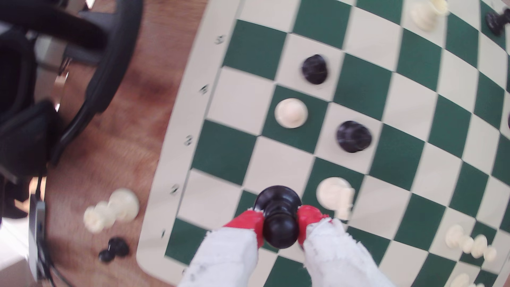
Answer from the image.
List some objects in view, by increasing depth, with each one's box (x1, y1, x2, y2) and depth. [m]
- white chess piece: [483, 246, 497, 262]; 0.187 m
- white chess piece: [459, 235, 474, 254]; 0.201 m
- white chess piece: [316, 177, 355, 220]; 0.203 m
- white chess piece: [275, 98, 308, 129]; 0.204 m
- white chess piece: [83, 188, 139, 233]; 0.204 m
- white chess piece: [471, 234, 488, 259]; 0.205 m
- white chess piece: [445, 224, 464, 248]; 0.209 m
- green white chessboard: [137, 0, 510, 287]; 0.211 m

